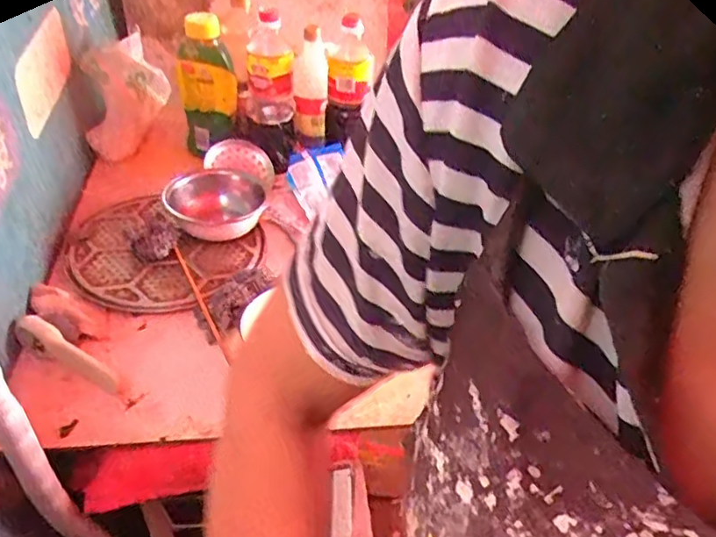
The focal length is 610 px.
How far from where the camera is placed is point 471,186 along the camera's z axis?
234mm

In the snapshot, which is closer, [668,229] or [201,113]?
[668,229]

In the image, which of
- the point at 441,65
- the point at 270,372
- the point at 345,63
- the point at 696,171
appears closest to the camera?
the point at 696,171

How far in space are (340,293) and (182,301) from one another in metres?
0.58

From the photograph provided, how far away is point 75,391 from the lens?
0.71 metres

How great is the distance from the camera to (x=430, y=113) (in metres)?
0.24

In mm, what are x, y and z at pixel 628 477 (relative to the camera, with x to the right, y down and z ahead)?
(86, 66, 194)

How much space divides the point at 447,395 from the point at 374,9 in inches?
41.87

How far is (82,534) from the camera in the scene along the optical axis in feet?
2.47

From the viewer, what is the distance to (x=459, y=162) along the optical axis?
23.3 centimetres

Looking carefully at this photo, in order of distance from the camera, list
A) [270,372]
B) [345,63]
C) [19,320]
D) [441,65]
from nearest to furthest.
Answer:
1. [441,65]
2. [270,372]
3. [19,320]
4. [345,63]

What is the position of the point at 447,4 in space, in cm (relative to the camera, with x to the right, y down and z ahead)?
(3.4, -10.0, 23.3)

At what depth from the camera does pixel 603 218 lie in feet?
0.61

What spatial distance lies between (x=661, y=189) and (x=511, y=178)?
0.06m

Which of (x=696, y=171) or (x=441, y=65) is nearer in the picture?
(x=696, y=171)

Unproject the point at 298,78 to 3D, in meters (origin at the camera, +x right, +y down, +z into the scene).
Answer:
(-0.094, -0.302, 0.971)

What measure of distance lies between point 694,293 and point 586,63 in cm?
7.9

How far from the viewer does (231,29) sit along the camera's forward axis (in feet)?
3.09

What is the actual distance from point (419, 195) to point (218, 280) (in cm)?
64.2

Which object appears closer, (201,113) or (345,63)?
(345,63)

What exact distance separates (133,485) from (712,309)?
0.65 m

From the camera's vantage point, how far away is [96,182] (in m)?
1.04

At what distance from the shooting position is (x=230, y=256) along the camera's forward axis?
89.1cm
